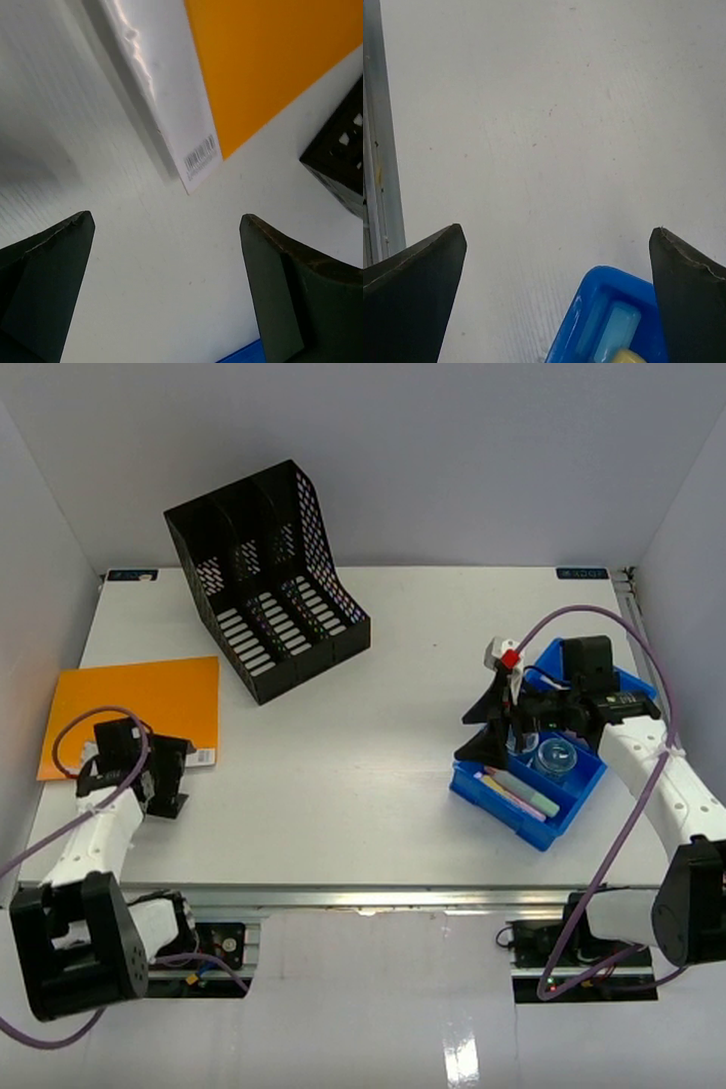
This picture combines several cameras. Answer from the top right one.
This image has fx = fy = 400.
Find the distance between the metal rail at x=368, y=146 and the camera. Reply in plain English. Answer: Looking through the camera, the metal rail at x=368, y=146 is about 414 mm away.
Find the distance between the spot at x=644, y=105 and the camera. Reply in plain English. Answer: Looking through the camera, the spot at x=644, y=105 is about 342 mm away.
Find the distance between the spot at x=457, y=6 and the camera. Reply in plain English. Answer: Looking through the camera, the spot at x=457, y=6 is about 436 mm away.
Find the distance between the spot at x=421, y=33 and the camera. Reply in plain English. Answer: Looking through the camera, the spot at x=421, y=33 is about 438 mm away.
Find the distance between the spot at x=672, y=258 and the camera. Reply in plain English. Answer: Looking through the camera, the spot at x=672, y=258 is about 116 mm away.
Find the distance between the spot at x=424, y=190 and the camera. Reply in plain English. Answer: Looking through the camera, the spot at x=424, y=190 is about 376 mm away.
